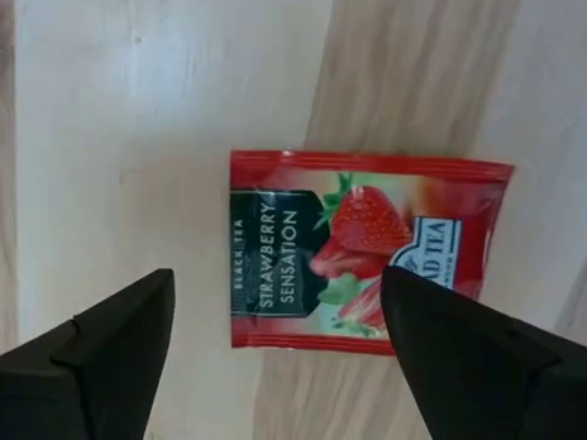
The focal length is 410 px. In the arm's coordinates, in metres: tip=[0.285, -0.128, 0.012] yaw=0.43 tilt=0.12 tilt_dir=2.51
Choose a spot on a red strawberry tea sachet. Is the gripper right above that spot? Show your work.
Red strawberry tea sachet: pixel (367, 249)
Spot straight below the gripper: (278, 260)
Offset right in the image ≈ 0.027 m
Offset up in the image ≈ 0.005 m
Image right, in the arm's axes = (cos(yaw), sin(yaw)) = (cos(0.43), sin(0.43)) = (0.909, 0.417)
Image up, in the arm's axes = (-sin(yaw), cos(yaw)) = (-0.417, 0.909)
Move = offset right · image right + offset up · image up = 0.027 · (0.909, 0.417) + 0.005 · (-0.417, 0.909) = (0.022, 0.016) m
Target = tip + move = (0.285, -0.128) + (0.022, 0.016) = (0.307, -0.112) m
Length of the move = √(0.022² + 0.016²) = 0.027 m
Lined up (within 0.02 m)? 0.027 ≥ 0.02, so no
